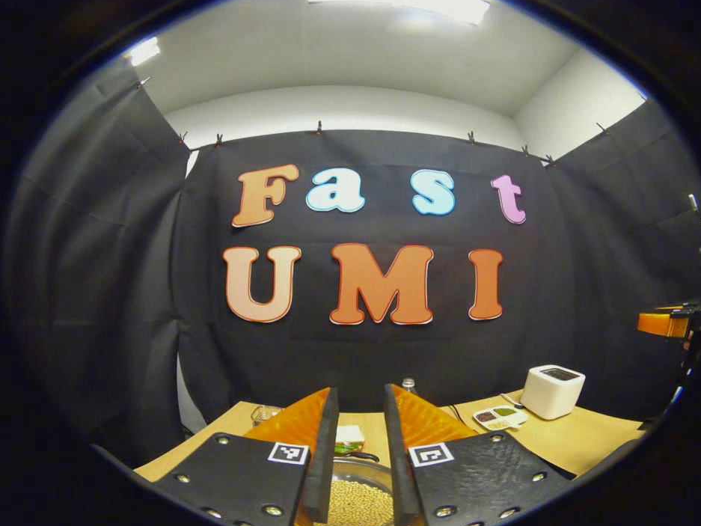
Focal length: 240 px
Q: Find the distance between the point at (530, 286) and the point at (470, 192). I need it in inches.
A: Roughly 20.4 in
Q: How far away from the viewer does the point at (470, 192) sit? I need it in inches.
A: Roughly 35.1 in
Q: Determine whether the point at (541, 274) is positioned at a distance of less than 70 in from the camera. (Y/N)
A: Y
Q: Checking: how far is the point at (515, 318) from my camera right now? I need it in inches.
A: Roughly 29.6 in
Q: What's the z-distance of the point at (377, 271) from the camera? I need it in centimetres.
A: Roughly 82.2 cm
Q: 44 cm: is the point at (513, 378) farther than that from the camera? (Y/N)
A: Y
